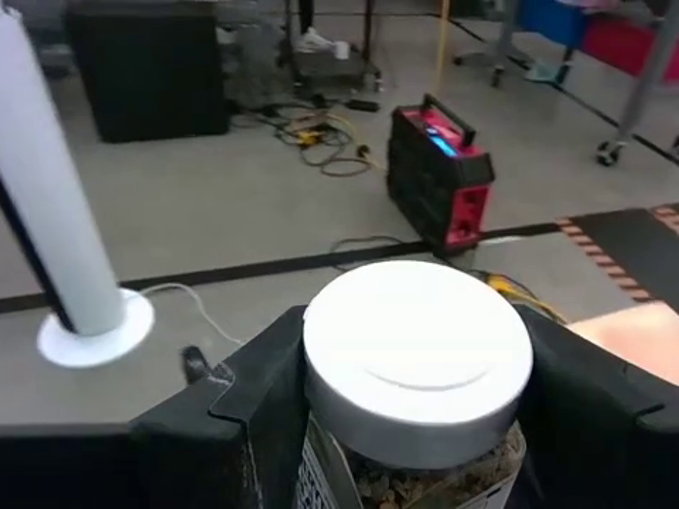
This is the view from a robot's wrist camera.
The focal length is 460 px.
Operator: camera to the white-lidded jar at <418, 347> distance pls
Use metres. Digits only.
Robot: 0.085
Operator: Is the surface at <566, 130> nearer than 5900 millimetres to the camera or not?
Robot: yes
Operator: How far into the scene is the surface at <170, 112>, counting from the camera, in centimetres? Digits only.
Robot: 228.8
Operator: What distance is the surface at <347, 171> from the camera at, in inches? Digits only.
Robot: 86.7
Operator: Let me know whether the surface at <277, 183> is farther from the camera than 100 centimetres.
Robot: yes
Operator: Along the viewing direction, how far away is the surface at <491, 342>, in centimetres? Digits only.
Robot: 8.6
